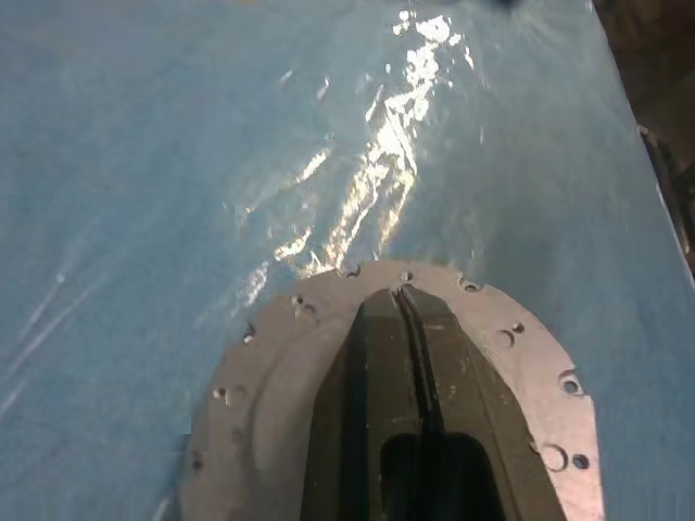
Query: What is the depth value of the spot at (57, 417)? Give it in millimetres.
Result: About 128 millimetres.
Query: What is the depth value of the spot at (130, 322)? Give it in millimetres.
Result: About 152 millimetres.
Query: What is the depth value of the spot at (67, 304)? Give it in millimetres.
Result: About 149 millimetres.
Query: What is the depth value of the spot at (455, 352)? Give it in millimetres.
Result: About 70 millimetres.
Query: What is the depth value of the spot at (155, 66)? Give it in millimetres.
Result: About 243 millimetres.
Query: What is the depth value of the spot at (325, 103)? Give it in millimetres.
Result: About 270 millimetres.
